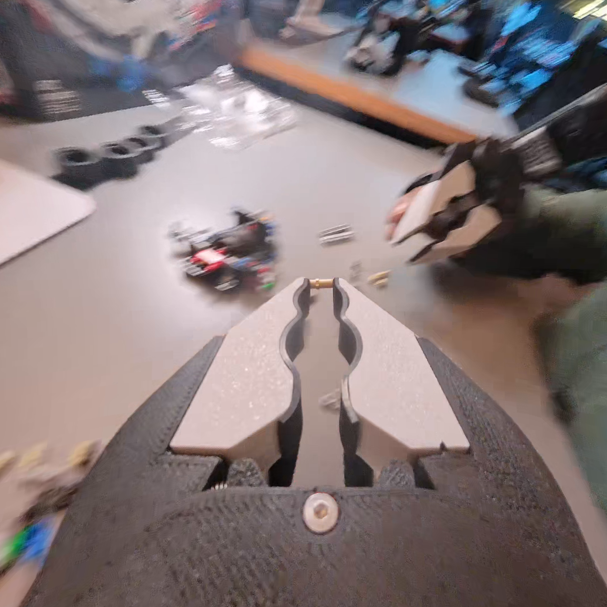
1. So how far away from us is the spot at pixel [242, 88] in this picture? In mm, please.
Estimated at 568 mm.
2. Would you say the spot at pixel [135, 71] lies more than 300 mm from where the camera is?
yes
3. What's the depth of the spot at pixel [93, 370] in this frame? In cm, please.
About 21.9 cm from the camera.
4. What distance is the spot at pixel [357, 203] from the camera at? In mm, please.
Roughly 446 mm from the viewpoint.
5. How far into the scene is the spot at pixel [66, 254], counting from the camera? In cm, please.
Roughly 28.3 cm from the viewpoint.
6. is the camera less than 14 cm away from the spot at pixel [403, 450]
yes
